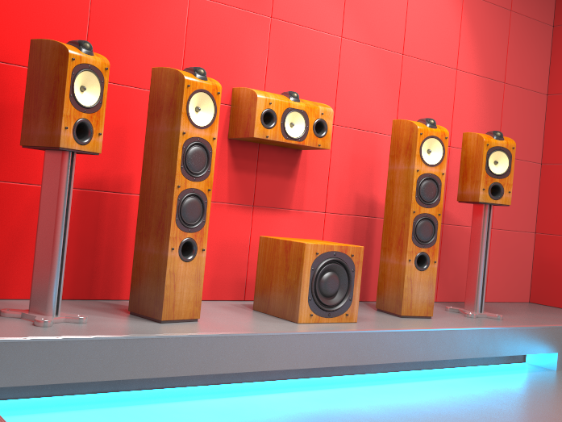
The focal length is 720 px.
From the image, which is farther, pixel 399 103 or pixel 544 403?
pixel 399 103

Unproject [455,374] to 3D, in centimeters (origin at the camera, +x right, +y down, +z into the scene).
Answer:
(88, 82, 370)

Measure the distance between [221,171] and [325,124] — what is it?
1.95 ft

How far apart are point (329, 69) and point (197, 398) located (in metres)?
2.06

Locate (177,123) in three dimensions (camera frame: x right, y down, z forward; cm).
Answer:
(-41, -35, 284)

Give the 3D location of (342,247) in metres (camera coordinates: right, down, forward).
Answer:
(0.28, 0.17, 3.33)

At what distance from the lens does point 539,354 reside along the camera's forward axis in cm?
420

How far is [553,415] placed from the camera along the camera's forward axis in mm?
3097

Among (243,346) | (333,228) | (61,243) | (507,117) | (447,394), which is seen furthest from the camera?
(507,117)

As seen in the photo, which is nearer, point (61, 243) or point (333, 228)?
point (61, 243)

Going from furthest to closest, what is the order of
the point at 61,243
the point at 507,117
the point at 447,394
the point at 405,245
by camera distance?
the point at 507,117
the point at 405,245
the point at 447,394
the point at 61,243

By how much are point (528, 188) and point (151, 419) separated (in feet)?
12.0

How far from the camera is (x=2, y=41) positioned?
9.58 ft

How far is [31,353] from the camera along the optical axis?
2.29m

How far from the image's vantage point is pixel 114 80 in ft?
10.6

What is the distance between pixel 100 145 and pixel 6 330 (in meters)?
0.76

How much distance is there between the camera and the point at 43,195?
2.65 m

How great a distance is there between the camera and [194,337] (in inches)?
105

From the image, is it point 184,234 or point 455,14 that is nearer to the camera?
point 184,234

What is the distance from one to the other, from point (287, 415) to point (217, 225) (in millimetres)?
1240

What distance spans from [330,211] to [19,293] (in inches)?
70.5

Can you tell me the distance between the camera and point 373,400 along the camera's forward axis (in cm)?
300

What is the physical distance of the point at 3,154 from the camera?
2954 millimetres
